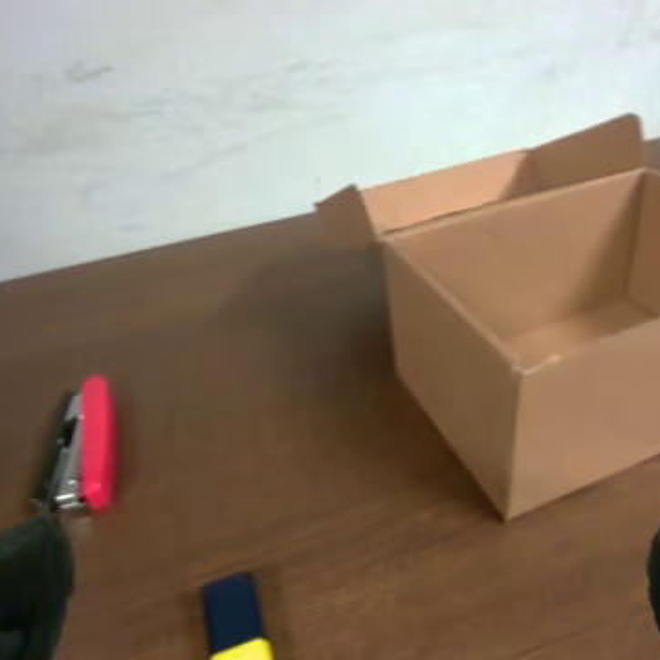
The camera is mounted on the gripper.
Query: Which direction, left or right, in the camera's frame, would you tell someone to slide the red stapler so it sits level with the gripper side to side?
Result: right
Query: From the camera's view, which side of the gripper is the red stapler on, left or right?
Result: left
